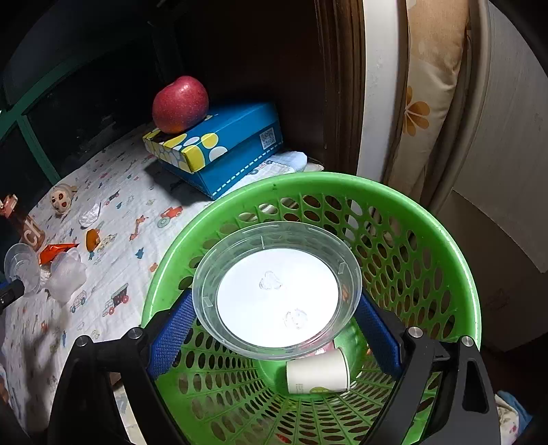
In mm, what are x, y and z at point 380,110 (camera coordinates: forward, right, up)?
(363, 234, 269)

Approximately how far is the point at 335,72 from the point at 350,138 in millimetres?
110

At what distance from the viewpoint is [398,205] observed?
0.560 ft

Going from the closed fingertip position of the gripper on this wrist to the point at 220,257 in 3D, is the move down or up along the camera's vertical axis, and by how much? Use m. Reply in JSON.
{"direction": "up", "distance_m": 0.021}

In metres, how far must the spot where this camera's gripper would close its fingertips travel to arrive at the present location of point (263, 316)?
0.024

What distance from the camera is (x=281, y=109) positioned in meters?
0.278

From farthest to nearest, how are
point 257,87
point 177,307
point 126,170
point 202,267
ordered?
point 126,170
point 257,87
point 202,267
point 177,307

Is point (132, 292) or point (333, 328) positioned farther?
point (132, 292)

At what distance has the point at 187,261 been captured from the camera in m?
0.176

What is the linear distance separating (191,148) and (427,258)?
27.1 centimetres

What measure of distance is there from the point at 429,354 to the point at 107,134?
37.80 inches

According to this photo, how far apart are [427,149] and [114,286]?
0.692m

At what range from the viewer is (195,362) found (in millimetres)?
156

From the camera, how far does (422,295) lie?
0.163 metres

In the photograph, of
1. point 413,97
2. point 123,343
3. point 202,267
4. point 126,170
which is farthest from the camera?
point 126,170

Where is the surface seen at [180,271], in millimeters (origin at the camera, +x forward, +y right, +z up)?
(169, -81, -33)

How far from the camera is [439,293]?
0.450ft

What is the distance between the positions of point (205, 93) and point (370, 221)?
27.7 cm

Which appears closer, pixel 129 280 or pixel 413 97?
pixel 129 280

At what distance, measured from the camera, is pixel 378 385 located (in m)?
0.179

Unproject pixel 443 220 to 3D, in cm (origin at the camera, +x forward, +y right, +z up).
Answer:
(39.8, 42.0, 3.0)

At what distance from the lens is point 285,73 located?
22.4cm

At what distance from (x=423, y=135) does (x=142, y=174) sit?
0.664 metres

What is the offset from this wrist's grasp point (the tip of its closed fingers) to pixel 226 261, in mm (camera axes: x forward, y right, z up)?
(1, -31, 19)

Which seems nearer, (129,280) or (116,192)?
(129,280)

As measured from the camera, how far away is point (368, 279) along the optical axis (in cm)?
25.8

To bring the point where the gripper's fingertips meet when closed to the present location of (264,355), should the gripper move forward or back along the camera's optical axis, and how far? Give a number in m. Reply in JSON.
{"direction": "back", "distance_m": 0.039}
